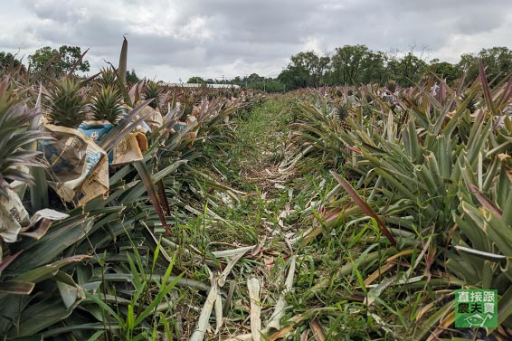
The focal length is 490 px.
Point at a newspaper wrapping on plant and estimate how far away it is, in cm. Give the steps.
Location: (75, 165)
Endpoints: (49, 124), (93, 197)
Size in pixels = √((93 - 49)² + (197 - 124)²) = 85 px
True size ≈ 27.0 cm
Depth = focal length · true size / size in pixels = 490 · 27.0 / 85 = 155.6 cm
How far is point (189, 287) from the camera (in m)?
1.766
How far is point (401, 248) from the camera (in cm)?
180.7
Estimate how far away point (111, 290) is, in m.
1.583
